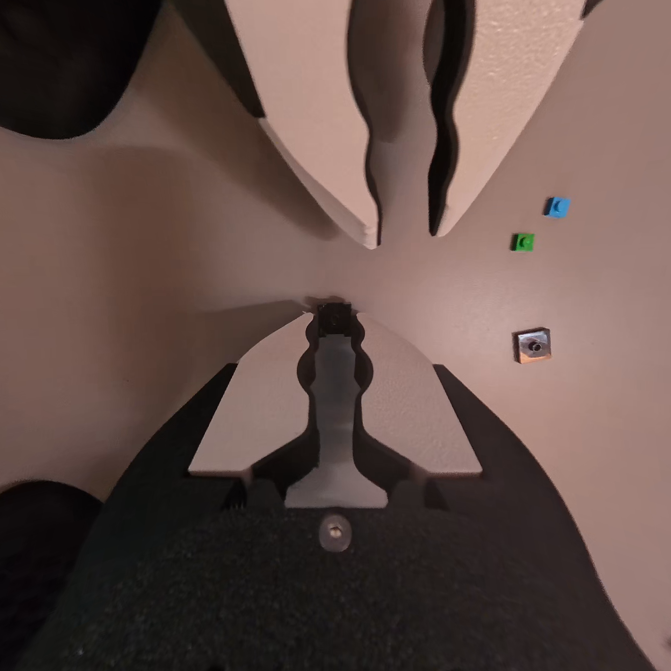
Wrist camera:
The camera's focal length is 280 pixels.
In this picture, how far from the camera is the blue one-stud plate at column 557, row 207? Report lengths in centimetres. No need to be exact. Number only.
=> 13
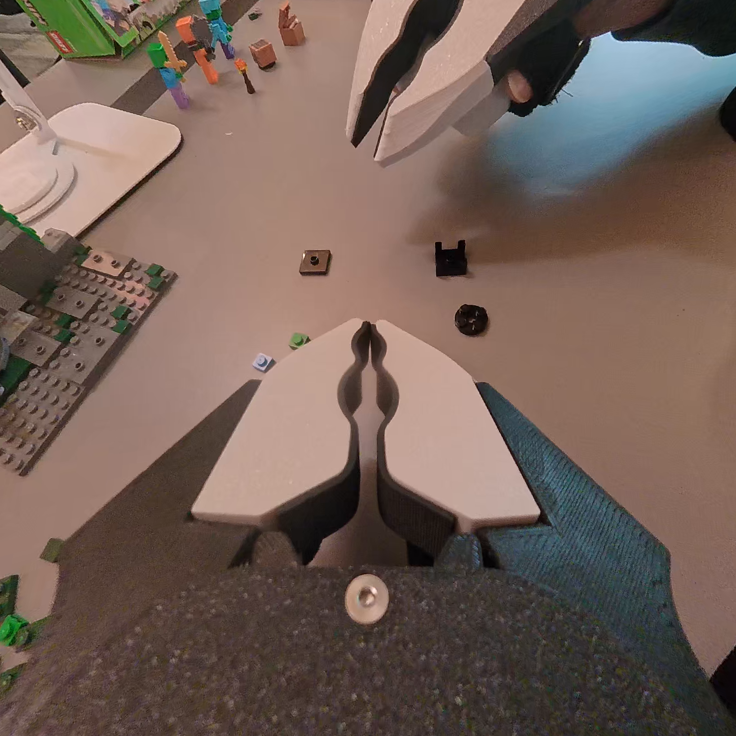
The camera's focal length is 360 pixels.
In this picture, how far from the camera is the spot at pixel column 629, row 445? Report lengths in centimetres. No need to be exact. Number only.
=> 15
